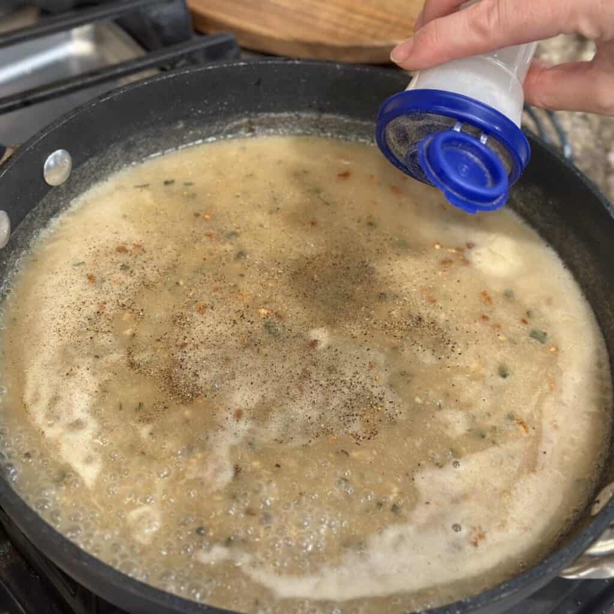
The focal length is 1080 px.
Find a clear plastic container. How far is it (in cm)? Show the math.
Position in the image: (484, 78)
Edge pixels: (412, 80), (526, 75)
Apparent span = √((526 - 412)² + (80 - 75)²) = 114 px
True span ≈ 3.9 cm
Distance = focal length × true span / apparent span = 1080 × 3.9 / 114 = 36.9 cm
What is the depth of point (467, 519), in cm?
36.0
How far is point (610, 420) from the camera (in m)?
0.397
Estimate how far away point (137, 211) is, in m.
0.444
